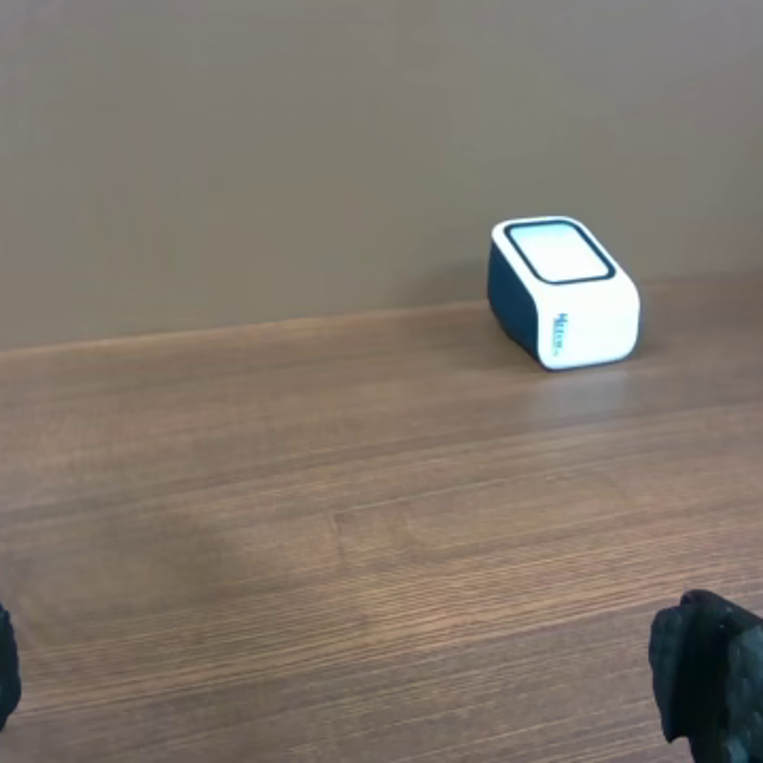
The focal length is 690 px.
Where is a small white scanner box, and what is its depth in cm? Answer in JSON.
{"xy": [562, 289], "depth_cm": 52.4}
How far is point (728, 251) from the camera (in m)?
0.71
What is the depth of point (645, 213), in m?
0.67
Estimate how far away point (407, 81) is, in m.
0.56
